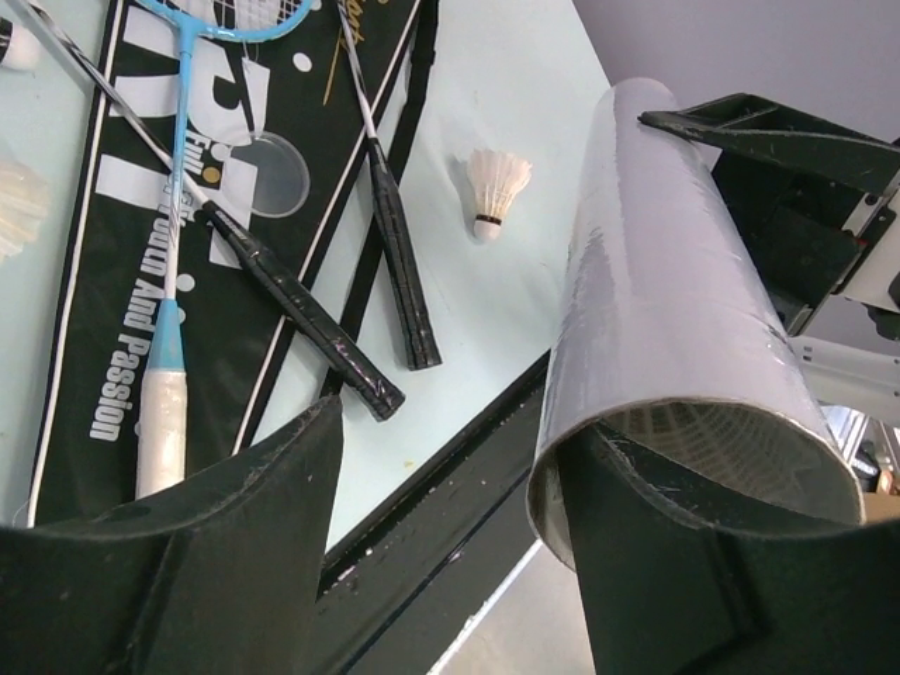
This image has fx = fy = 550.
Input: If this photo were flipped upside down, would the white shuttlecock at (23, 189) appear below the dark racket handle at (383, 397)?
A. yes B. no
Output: A.
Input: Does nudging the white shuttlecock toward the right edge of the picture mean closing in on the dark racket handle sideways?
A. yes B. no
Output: A.
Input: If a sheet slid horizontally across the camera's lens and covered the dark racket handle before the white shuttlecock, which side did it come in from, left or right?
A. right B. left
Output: A.
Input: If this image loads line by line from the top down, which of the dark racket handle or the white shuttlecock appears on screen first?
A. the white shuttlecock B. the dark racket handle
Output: A.
